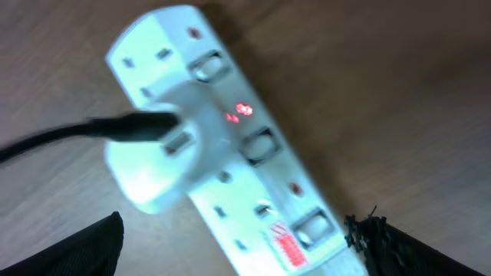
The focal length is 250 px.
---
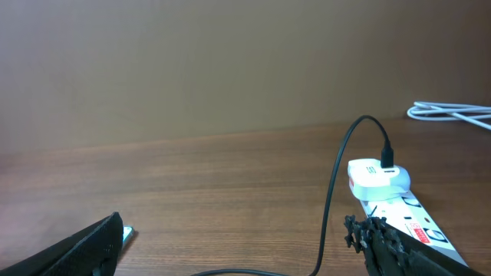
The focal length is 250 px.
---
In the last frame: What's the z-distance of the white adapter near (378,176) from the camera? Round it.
12 inches

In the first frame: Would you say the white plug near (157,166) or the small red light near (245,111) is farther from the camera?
The small red light

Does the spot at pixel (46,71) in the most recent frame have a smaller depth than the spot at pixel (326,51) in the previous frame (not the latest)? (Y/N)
N

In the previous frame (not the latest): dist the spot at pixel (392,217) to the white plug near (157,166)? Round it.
5 inches

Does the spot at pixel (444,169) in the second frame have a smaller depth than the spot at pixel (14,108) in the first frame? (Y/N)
N

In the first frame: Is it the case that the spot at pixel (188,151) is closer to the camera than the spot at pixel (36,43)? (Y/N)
Y

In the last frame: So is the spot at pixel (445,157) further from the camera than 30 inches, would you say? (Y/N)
N

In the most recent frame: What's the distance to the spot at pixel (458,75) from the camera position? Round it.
21 inches

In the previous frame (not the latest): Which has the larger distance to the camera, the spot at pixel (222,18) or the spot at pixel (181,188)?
The spot at pixel (222,18)

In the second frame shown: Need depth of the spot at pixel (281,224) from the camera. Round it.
13 inches

